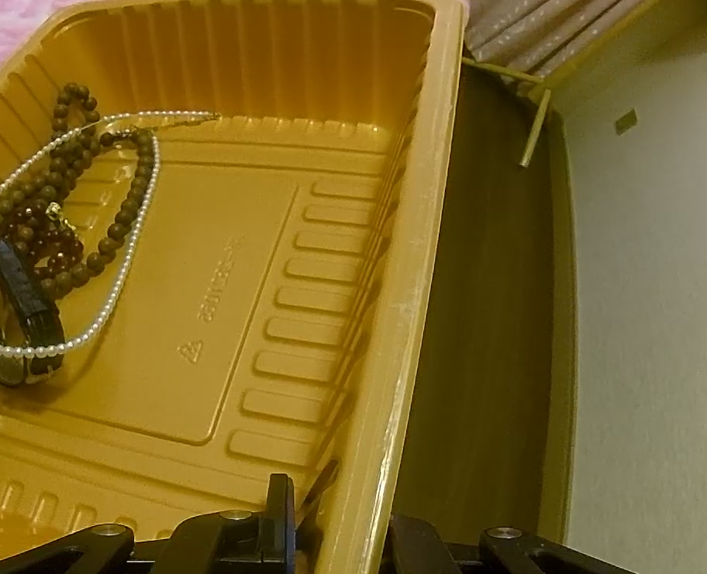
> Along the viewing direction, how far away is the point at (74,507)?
Roughly 19.5 centimetres from the viewpoint.
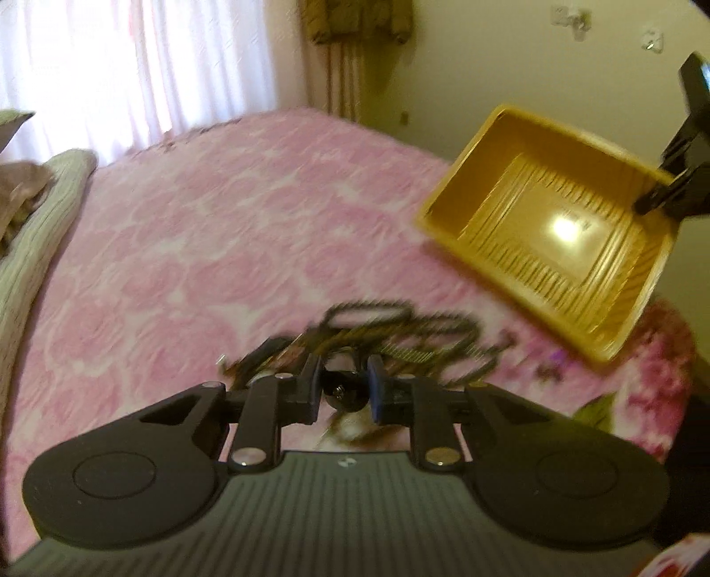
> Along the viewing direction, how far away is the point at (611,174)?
Roughly 27.4 centimetres from the viewpoint.
